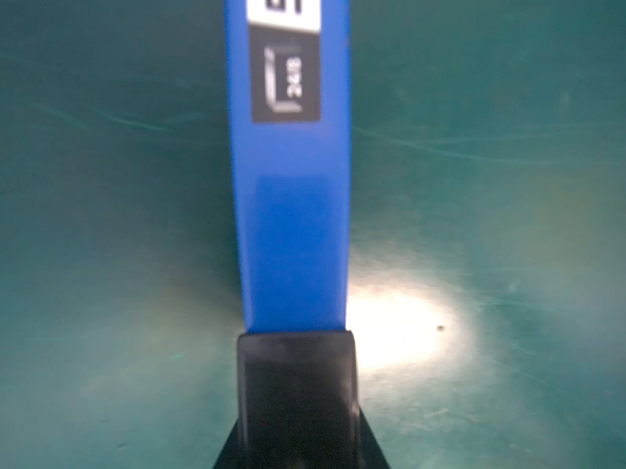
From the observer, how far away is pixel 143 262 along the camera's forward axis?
0.328 ft

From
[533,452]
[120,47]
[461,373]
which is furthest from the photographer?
[533,452]

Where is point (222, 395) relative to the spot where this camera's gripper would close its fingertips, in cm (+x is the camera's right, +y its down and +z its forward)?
(-3.8, 1.7, 3.1)

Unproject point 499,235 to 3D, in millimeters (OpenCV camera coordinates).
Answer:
(76, 1, 114)

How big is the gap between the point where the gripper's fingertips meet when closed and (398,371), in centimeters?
6.3

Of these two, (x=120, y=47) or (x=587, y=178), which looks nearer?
(x=120, y=47)

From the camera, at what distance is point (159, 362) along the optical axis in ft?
0.370

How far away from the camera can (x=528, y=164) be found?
0.107 metres

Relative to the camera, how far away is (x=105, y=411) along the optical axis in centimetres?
11.7

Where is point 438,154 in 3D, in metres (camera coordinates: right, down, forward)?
(0.046, -0.027, 0.102)

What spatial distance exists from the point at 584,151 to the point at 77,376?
0.229 metres

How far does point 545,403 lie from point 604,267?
0.247ft

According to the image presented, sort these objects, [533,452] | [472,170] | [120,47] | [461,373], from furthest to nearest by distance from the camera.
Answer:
[533,452]
[461,373]
[472,170]
[120,47]

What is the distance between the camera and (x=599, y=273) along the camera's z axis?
12.5 cm

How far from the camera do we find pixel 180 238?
9.9cm

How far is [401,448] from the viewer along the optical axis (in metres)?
0.145

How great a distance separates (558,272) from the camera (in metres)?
0.123

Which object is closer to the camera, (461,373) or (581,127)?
(581,127)

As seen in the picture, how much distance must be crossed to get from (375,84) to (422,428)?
0.159 meters

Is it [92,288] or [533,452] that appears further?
[533,452]

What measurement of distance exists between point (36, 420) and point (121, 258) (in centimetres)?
9.7

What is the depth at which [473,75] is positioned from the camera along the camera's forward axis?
0.316 ft

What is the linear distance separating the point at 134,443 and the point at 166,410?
28 mm

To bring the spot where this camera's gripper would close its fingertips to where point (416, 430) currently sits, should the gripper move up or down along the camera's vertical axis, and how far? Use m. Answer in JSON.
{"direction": "down", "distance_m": 0.043}

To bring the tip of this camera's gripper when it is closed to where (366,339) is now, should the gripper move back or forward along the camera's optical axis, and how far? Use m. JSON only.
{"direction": "forward", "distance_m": 0.031}

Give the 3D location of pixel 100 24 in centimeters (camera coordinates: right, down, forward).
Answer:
(-6.4, -5.9, 7.9)

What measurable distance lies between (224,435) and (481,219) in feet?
0.509
